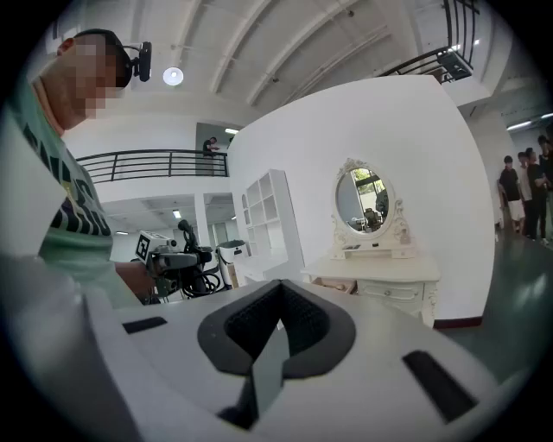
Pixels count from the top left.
1. Please compare the surface at column 213, row 148 and the surface at column 353, row 240 and say which is nearer to the camera.
the surface at column 353, row 240
2. Which one's further back, the surface at column 266, row 250 or the surface at column 312, row 113?
the surface at column 266, row 250
3. distance the surface at column 387, row 281 and the surface at column 213, row 148
4.76 m
4. Say the depth of the surface at column 198, row 188.
2.98 m
5. distance from camera to the surface at column 387, row 281?
0.56 m
6. Along the viewing direction, how far away is the surface at column 283, row 268?
1.45 m
